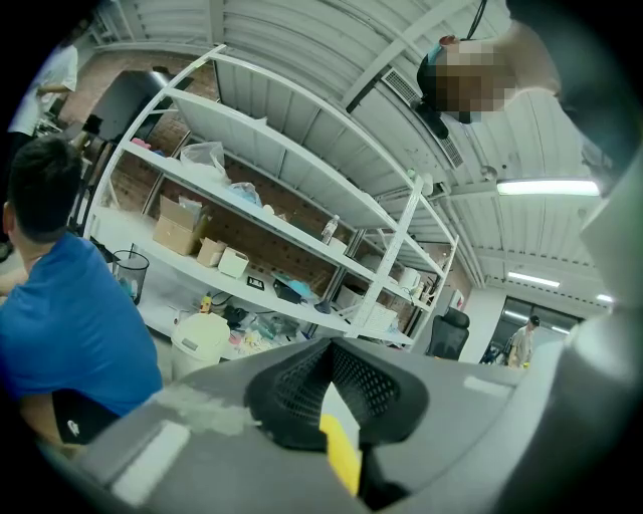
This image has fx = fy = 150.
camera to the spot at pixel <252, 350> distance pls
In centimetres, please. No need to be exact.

Approx. 83 centimetres

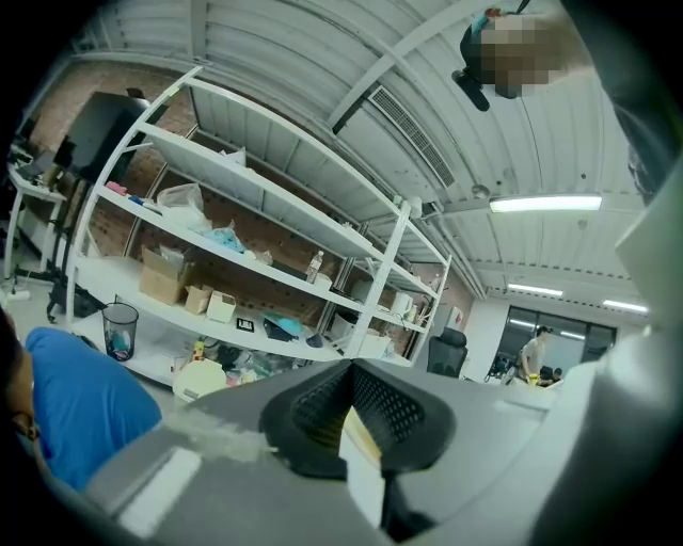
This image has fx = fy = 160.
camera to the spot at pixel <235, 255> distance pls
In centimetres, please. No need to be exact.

Approx. 70 centimetres

